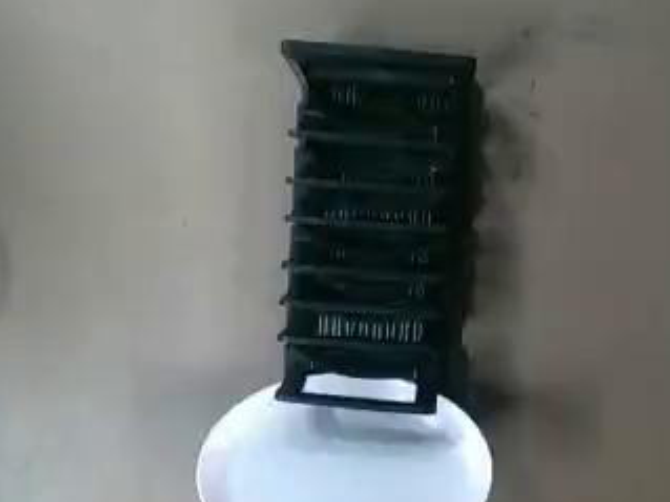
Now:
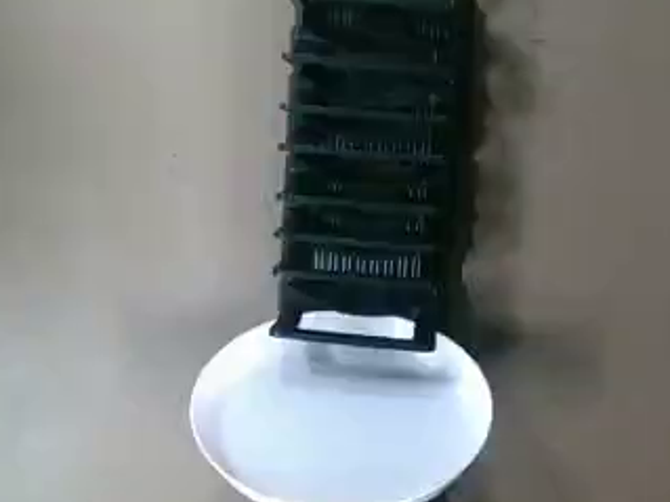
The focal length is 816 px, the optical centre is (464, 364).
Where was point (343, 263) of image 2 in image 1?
[346, 328]
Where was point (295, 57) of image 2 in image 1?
[300, 133]
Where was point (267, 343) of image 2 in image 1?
[272, 406]
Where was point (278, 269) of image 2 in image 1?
[283, 336]
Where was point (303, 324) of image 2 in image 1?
[307, 387]
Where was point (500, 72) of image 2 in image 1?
[498, 144]
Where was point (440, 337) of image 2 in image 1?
[441, 399]
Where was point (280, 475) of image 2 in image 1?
out of view
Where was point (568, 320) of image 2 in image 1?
[566, 381]
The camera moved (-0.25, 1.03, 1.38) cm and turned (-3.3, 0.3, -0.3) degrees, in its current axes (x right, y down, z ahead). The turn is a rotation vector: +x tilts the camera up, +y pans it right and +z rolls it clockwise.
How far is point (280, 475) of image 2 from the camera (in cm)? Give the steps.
Same point in image 1: out of view, so can't triangulate
Depth by eye ≈ 47.0 cm
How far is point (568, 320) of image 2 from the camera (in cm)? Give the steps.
Same point in image 1: (566, 381)
Lens distortion: small
Without the rotation = (566, 381) rotated by (3.3, -0.3, 0.3) degrees = (562, 335)
Parallax in y = 335 - 320 = 15 px
Pixels from centre = 335 - 364 = -29 px
Depth = (focal length * move down - pixels from centre * move ahead) / parallax = (816 * 1.03 - (-29) * 1.38) / 15 = (840.48 - (-40.02)) / 15 = 880.5 / 15 = 58.7 cm
